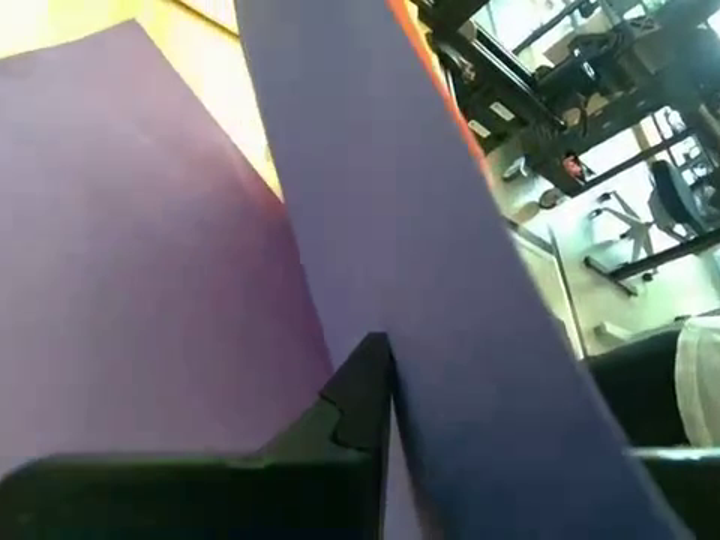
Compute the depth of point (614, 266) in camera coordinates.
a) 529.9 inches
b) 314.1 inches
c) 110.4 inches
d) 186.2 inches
c

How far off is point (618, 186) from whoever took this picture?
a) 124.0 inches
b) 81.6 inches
a

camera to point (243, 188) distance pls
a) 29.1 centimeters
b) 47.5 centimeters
a

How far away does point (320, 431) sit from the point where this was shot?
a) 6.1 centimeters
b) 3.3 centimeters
a

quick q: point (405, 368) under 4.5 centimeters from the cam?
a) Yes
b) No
b

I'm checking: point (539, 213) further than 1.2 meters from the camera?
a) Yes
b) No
a

